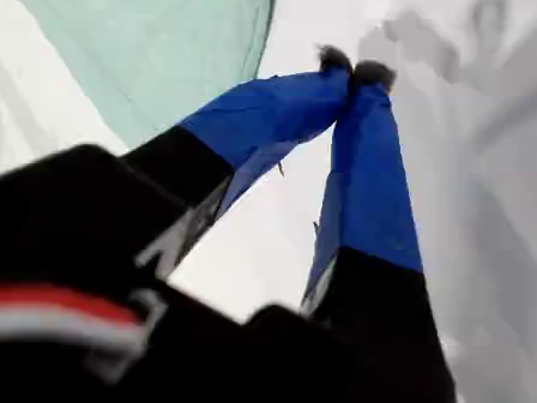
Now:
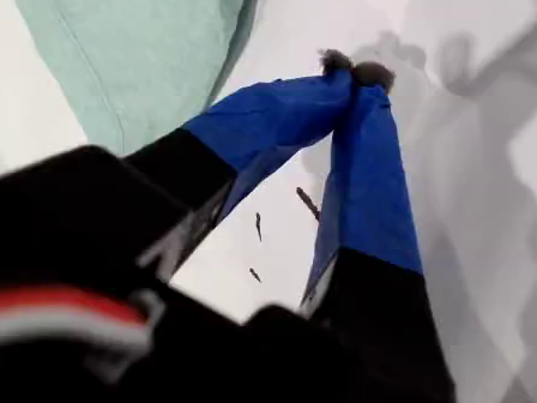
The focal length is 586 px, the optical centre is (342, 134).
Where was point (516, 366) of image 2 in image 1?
out of view
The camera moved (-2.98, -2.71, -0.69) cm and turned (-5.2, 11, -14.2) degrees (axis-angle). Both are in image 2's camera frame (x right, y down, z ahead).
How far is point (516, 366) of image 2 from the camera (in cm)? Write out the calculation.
Match in image 1: out of view, so can't triangulate
Depth by eye ≈ 19.5 cm
